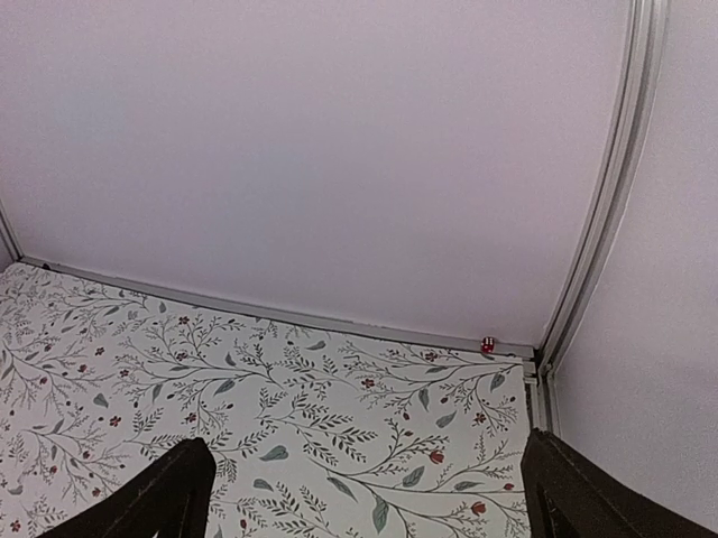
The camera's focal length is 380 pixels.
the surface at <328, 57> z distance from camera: 362 mm
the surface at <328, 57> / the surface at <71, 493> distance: 568 mm
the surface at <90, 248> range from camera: 622 mm
